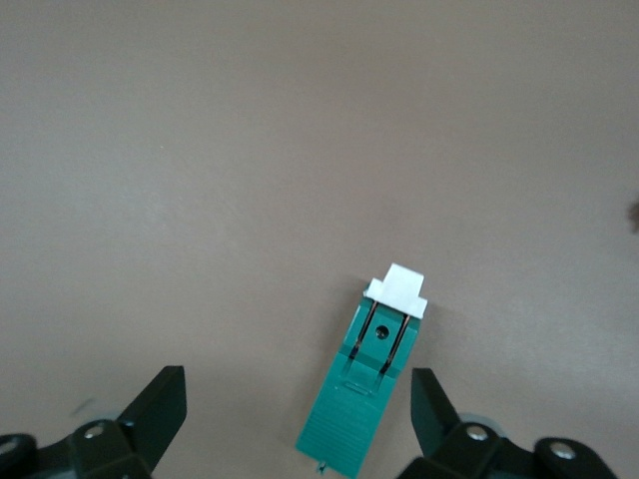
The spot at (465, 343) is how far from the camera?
28.2 centimeters or so.
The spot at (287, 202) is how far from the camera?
32.1 centimeters or so.
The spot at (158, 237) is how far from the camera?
32.1 centimeters or so.
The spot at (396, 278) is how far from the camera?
24.8 centimeters or so.
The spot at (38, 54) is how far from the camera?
38.0 centimeters or so.
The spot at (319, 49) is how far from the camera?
35.7 centimeters or so.
